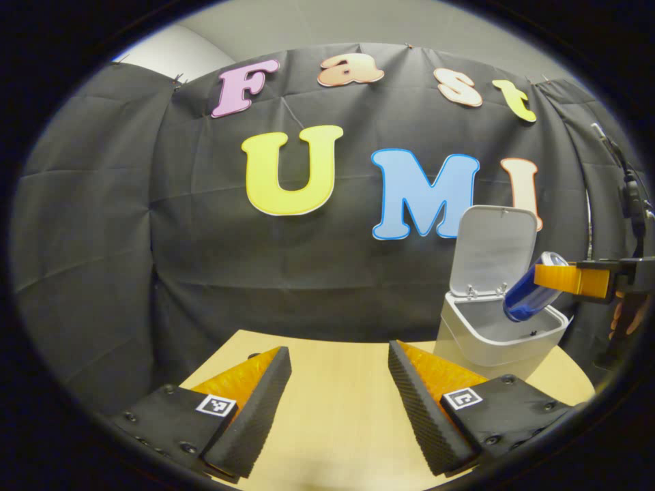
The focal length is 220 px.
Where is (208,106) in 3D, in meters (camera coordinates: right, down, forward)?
(-0.525, -0.697, 0.661)

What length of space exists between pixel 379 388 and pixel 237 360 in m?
0.417

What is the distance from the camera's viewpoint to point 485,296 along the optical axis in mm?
370

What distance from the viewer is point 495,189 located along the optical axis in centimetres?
59.5

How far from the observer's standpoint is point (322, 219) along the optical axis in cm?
67.6

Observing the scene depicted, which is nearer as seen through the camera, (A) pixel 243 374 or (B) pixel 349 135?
(A) pixel 243 374

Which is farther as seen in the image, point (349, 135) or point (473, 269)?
point (349, 135)

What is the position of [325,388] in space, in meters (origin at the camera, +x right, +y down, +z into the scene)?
(-0.007, 0.410, 0.443)

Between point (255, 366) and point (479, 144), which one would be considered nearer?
point (255, 366)

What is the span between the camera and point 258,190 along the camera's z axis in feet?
2.217

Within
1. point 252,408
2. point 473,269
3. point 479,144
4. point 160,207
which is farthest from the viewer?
point 160,207

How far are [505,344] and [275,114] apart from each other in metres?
0.926

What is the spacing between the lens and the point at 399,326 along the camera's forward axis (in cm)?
69.9

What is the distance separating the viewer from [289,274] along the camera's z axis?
0.714 m

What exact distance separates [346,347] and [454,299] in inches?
15.85

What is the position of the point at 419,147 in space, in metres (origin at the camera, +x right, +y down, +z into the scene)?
(0.303, -0.373, 0.615)

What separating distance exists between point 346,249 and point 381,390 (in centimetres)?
48.2

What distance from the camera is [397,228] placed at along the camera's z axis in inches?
25.73

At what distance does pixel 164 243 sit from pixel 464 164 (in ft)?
3.984

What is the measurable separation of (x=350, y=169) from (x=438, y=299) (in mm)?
577

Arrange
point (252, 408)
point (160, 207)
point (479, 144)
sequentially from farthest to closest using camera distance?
point (160, 207), point (479, 144), point (252, 408)

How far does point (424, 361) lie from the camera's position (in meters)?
0.102

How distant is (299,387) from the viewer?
1.455 ft
